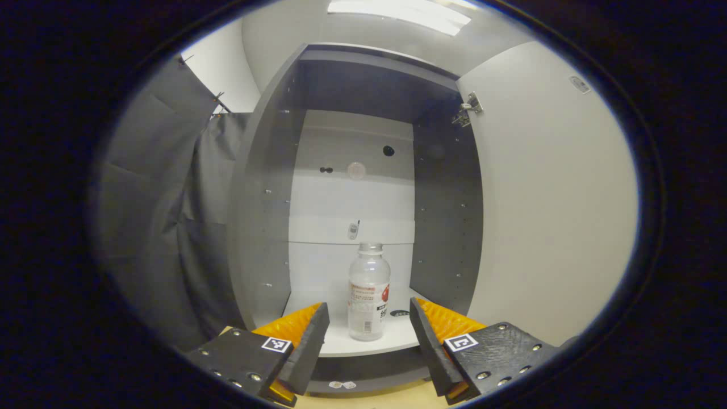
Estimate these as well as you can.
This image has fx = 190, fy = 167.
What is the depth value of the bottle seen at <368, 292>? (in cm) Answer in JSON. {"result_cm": 23.5}
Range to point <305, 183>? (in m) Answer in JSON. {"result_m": 0.468}
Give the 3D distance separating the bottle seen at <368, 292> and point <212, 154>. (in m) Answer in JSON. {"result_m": 1.121}
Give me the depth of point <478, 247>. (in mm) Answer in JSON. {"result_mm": 270}
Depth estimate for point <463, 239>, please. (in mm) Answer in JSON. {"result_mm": 318}
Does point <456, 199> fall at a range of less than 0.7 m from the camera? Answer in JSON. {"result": true}
